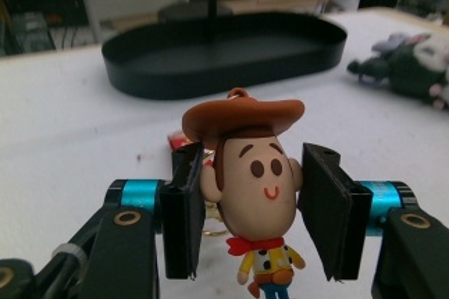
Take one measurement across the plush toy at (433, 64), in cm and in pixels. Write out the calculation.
Actual size: about 5.7 cm
Edges: (425, 99), (440, 37)
Apparent size = sqrt((440 - 425)^2 + (99 - 37)^2) = 64 px
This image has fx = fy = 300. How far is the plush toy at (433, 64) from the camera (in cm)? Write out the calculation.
Depth = focal length * actual size / apparent size = 300 * 5.7 / 64 = 26.7 cm
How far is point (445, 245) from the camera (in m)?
0.059
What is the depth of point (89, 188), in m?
0.203
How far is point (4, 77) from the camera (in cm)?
33.2
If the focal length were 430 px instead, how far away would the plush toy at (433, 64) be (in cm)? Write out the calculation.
Depth = focal length * actual size / apparent size = 430 * 5.7 / 64 = 38.3 cm
